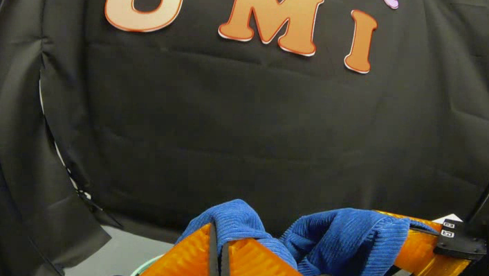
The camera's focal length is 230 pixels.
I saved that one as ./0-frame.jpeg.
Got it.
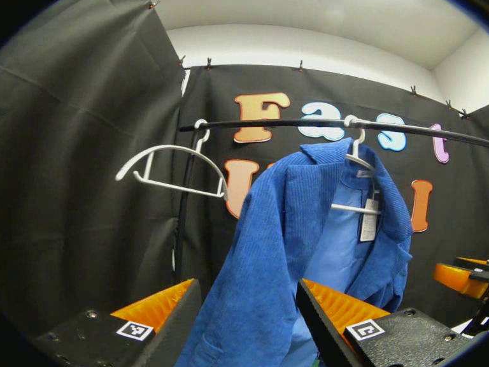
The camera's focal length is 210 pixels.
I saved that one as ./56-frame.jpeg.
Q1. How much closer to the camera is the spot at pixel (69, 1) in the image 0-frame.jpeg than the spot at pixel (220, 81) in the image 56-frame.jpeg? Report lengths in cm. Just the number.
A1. 59.2

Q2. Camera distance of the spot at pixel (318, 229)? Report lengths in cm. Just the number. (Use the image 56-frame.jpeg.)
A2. 25.7

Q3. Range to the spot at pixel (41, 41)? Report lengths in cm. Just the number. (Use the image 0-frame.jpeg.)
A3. 47.1

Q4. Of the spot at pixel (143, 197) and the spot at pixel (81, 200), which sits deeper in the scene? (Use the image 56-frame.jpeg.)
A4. spot at pixel (143, 197)

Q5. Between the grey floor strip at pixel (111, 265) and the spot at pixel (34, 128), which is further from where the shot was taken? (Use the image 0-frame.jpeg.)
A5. grey floor strip at pixel (111, 265)

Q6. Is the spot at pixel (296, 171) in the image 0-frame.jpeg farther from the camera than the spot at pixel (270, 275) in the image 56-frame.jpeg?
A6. Yep.

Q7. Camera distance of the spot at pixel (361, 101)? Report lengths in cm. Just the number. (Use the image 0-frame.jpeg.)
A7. 85.0

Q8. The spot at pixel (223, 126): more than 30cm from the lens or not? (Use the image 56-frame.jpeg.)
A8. Yep.

